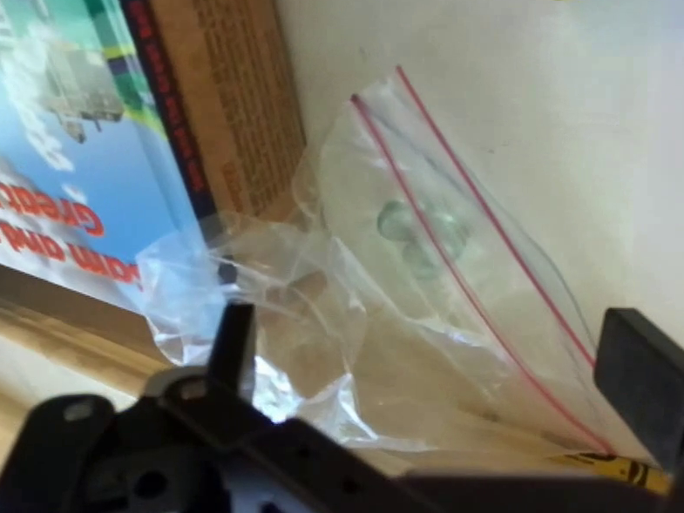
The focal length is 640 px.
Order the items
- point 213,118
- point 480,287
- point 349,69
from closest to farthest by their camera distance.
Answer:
point 213,118 → point 349,69 → point 480,287

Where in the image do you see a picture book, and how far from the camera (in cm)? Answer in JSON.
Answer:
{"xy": [28, 162], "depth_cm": 22.1}

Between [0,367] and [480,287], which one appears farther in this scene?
[0,367]

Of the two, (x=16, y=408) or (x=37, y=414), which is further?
(x=16, y=408)

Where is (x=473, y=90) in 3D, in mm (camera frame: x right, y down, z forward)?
(39, -50, 194)

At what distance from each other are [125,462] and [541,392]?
0.20 meters

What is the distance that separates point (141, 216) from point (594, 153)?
140 millimetres

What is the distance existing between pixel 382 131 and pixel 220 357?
0.12 metres

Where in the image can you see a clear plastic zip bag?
(350, 329)

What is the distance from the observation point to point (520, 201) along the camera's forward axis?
0.693ft

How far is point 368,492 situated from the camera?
0.08 metres

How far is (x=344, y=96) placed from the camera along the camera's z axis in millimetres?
218

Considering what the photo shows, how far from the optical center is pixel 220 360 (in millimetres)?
127

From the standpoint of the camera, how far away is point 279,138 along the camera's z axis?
217 mm

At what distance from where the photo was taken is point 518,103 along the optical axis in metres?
0.19

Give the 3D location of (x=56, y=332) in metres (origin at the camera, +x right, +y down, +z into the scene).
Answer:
(-0.156, 0.041, 0.339)

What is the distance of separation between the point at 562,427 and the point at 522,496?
0.19 m

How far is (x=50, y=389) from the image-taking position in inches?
13.83

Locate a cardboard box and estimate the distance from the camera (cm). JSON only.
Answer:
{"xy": [238, 75], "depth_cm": 19.1}

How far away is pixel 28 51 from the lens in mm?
181

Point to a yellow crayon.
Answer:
(647, 471)
